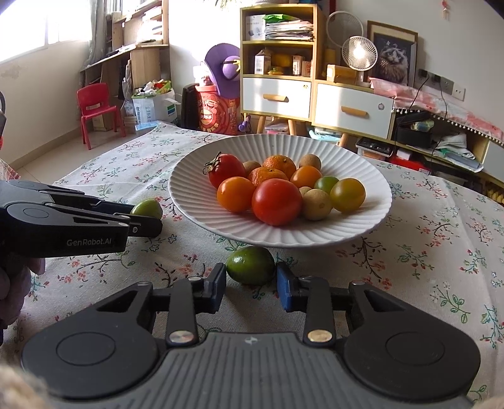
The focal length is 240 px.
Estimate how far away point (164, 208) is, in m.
0.238
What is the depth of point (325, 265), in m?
0.169
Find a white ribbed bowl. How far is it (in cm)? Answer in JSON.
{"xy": [191, 191], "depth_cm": 20.0}
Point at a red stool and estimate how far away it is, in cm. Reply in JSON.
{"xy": [95, 94], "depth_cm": 142.9}
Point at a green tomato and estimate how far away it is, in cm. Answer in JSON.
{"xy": [324, 183], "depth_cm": 20.4}
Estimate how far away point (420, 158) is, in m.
0.872
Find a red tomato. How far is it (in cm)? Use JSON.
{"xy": [277, 200], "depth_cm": 16.8}
